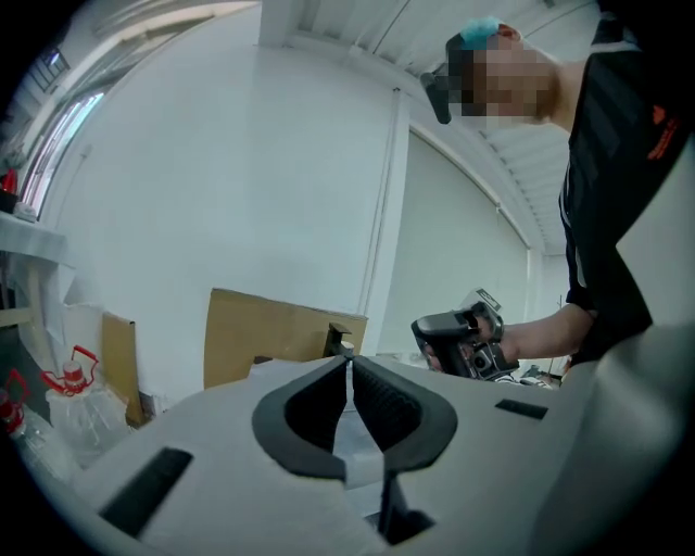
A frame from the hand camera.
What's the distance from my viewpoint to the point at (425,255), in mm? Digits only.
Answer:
1095
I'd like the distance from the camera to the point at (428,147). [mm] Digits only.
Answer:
1188
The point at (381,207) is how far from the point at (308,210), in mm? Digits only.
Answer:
351
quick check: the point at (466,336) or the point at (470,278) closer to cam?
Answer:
point at (466,336)
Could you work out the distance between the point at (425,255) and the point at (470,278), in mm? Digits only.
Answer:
635
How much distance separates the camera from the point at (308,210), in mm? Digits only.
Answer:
636
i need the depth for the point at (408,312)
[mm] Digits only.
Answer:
1029
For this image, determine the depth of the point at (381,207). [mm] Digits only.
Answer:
755
